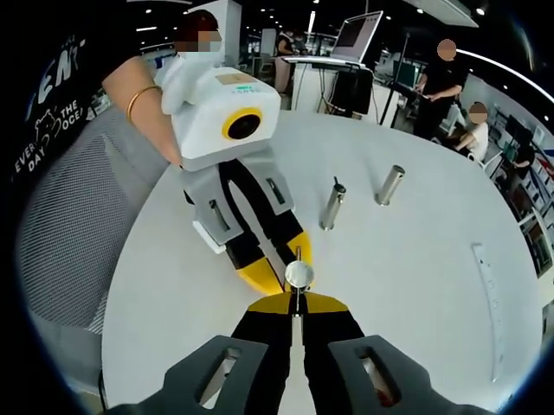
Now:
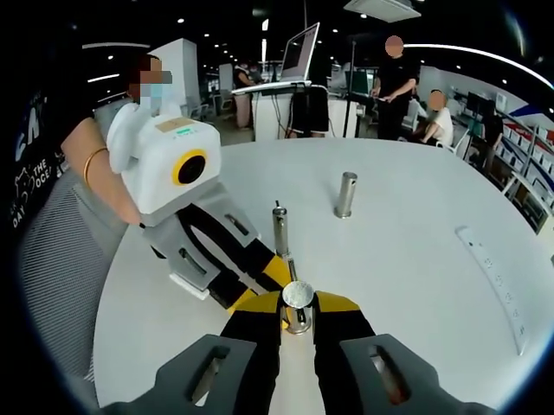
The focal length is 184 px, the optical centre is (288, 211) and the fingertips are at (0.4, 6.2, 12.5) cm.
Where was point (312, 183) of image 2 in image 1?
[356, 166]
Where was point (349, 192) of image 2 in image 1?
[394, 183]
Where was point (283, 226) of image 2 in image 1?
[340, 203]
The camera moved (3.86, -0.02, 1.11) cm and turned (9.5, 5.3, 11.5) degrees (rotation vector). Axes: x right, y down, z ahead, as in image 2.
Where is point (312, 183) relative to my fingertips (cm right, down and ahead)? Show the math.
Match in image 1: (356, 166)
Lens distortion: too large to triangulate
Estimated depth ≈ 32.5 cm
Right of the camera ≈ 4.4 cm
Down from the camera ≈ -5.0 cm
Offset = (right, down, depth) - fingertips = (4.4, -5.0, 32.5) - (0.4, 6.2, 12.5) = (4.0, -11.2, 20.0) cm
If I closed now, would that point be between the fingertips? no
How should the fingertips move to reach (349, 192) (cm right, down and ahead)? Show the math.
Match in image 1: (394, 183)
Lens distortion: too large to triangulate
Estimated depth ≈ 22.8 cm
Right of the camera ≈ 7.9 cm
Down from the camera ≈ -2.5 cm
Offset = (right, down, depth) - fingertips = (7.9, -2.5, 22.8) - (0.4, 6.2, 12.5) = (7.5, -8.7, 10.3) cm
If I closed now, would that point be between the fingertips? no
